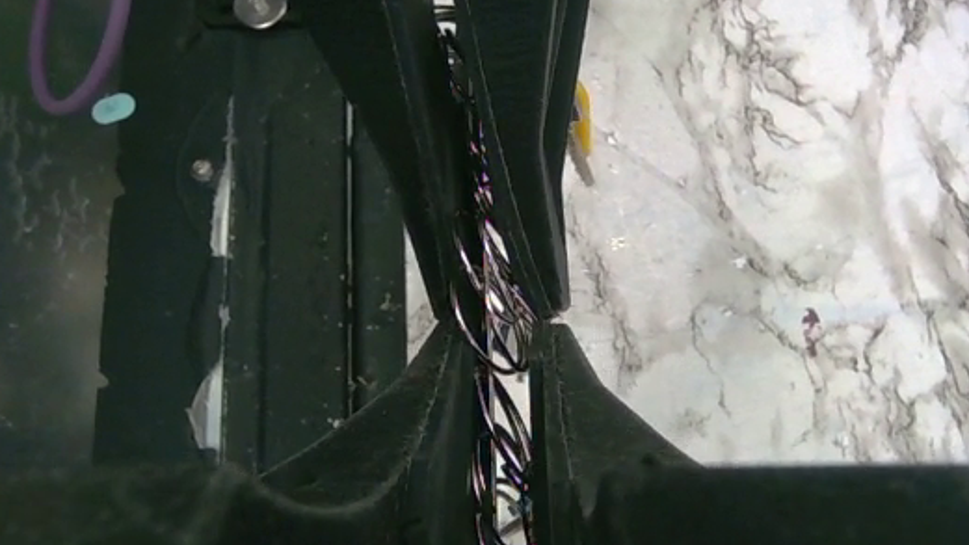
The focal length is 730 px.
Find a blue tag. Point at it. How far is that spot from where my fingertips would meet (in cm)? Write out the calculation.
Where the fingertips would meet: at (514, 339), depth: about 14.9 cm
Blue tag: at (114, 108), depth: about 39.9 cm
Forward = object depth - fingertip depth = 39.9 - 14.9 = 25.0 cm
Right of the fingertips: about -23.1 cm
Down from the fingertips: about -9.4 cm
Distance = sqrt(forward^2 + right^2 + down^2) = sqrt(25.0^2 + (-23.1)^2 + (-9.4)^2) = 35.3 cm
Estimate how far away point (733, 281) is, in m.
0.38
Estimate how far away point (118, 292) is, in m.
0.37
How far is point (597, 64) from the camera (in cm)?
41.3
